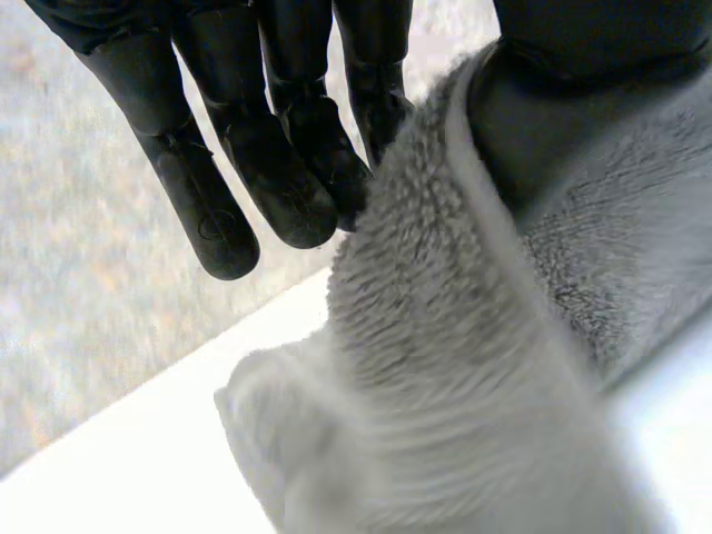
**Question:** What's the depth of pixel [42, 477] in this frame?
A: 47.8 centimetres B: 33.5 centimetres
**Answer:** A

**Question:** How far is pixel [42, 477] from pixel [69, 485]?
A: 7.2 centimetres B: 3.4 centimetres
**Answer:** A

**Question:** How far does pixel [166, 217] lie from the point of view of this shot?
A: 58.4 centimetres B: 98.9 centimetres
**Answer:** A

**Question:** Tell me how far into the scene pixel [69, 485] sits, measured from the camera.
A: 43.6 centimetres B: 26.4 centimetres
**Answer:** A

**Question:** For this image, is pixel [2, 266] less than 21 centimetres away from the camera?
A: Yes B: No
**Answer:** B

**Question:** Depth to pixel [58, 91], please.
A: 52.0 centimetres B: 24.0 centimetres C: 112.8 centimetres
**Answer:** A

